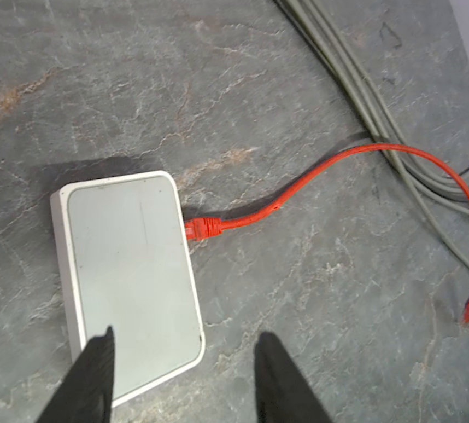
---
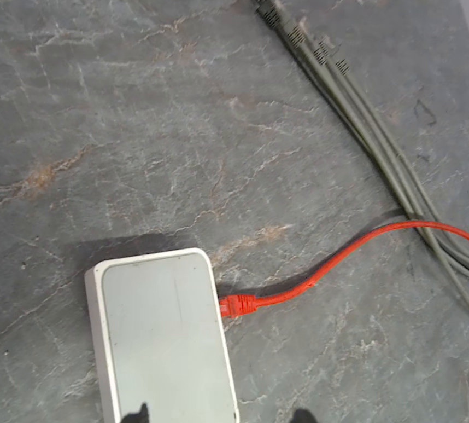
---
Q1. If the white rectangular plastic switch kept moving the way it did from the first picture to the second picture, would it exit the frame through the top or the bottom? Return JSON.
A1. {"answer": "the bottom"}

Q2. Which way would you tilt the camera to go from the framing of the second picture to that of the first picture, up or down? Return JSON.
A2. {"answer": "down"}

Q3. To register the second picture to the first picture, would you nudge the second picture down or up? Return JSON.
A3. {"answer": "up"}

